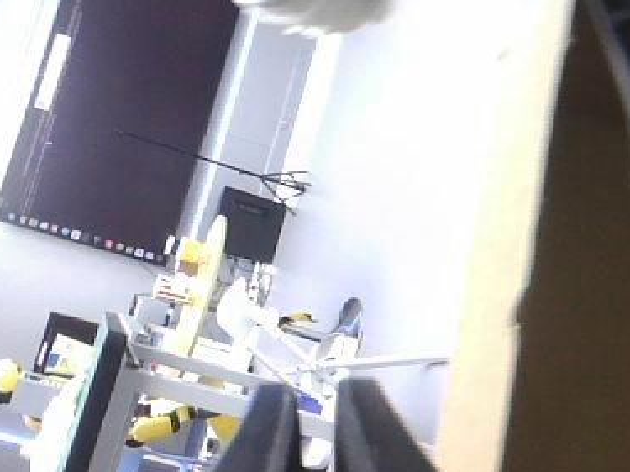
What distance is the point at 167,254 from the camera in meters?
5.37

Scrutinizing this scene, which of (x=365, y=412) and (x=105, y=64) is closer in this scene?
(x=365, y=412)

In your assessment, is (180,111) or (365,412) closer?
(365,412)

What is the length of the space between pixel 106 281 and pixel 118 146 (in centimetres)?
87.0

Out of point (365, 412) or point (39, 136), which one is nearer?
point (365, 412)

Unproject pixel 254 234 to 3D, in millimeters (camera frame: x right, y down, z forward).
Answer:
(-379, -11, 5183)

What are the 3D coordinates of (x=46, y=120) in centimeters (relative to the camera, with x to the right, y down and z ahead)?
(-170.7, -73.8, 526.1)

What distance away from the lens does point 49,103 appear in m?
5.25

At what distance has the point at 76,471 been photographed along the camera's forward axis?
2.16m

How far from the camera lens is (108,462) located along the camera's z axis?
2174 millimetres

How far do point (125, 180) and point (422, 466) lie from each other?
5387 mm

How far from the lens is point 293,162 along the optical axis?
546.5 cm

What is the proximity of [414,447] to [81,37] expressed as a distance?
554.6 centimetres

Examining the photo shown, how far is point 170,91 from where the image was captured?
5.34 m

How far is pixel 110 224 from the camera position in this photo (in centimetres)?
531.9

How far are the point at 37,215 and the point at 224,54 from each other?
1580 millimetres

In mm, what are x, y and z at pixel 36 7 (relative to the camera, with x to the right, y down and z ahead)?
(-1770, -1454, 5259)

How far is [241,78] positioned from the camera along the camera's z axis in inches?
213.85

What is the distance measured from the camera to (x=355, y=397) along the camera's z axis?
0.11 metres

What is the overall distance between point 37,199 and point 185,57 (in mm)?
1306

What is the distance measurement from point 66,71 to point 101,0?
0.51 meters
